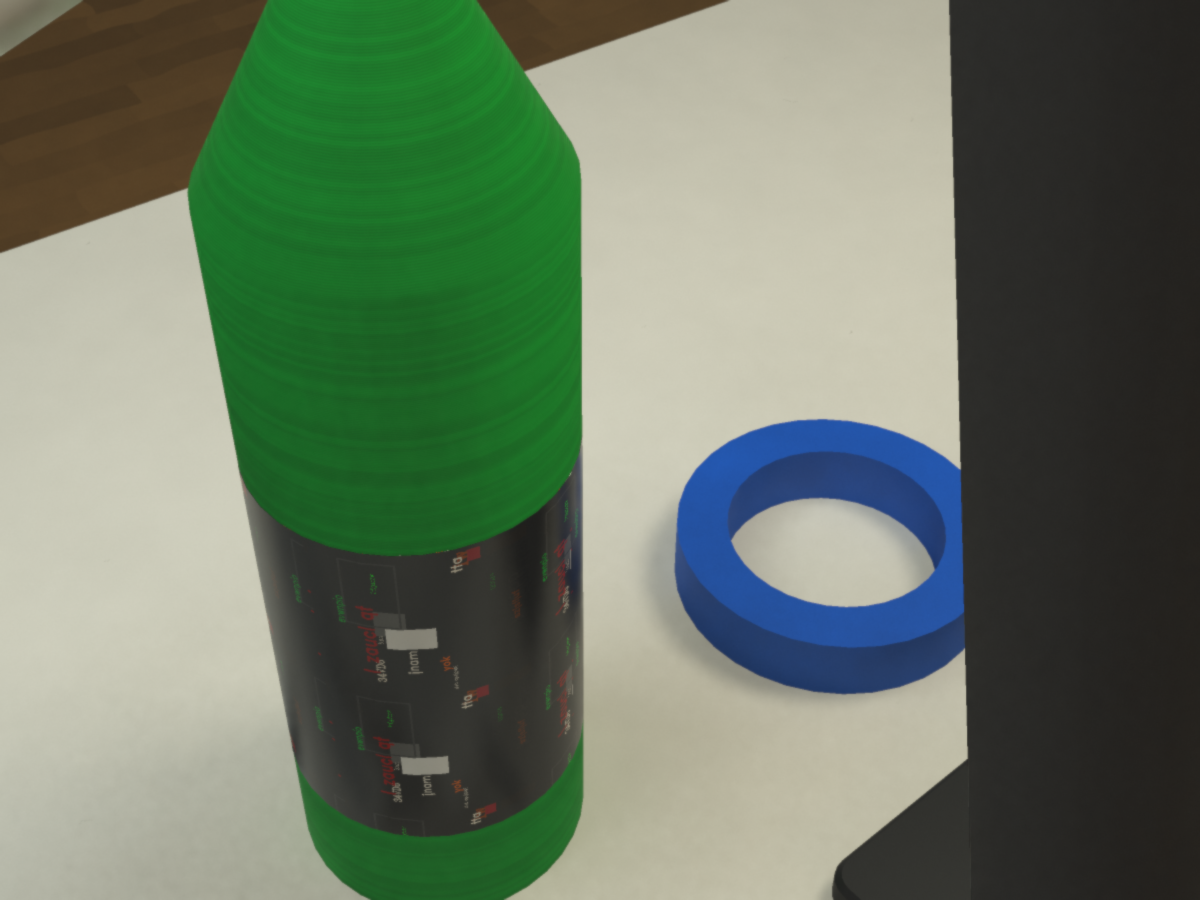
From the lens, the spot at [851, 802] is about 0.54 m away.
The spot at [953, 500] has a depth from the camera of 0.61 m.
Between the spot at [795, 466] and the spot at [358, 324], the nearer to the camera turns out to be the spot at [358, 324].
